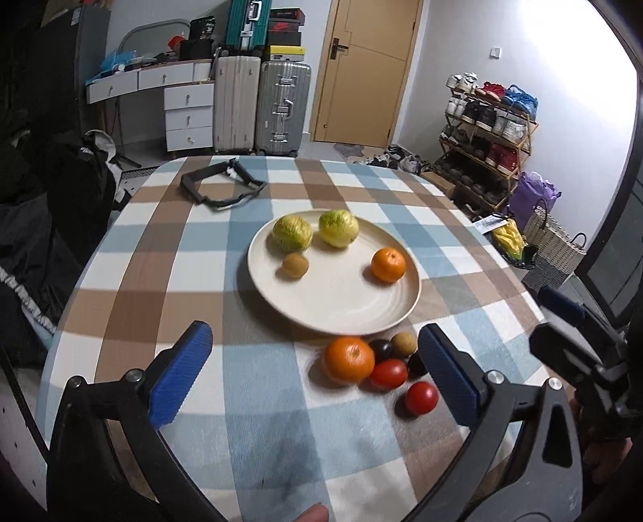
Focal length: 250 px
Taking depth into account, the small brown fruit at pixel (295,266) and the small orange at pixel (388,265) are ten centimetres apart.
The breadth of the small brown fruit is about three centimetres.
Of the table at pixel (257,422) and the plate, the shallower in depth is the table.
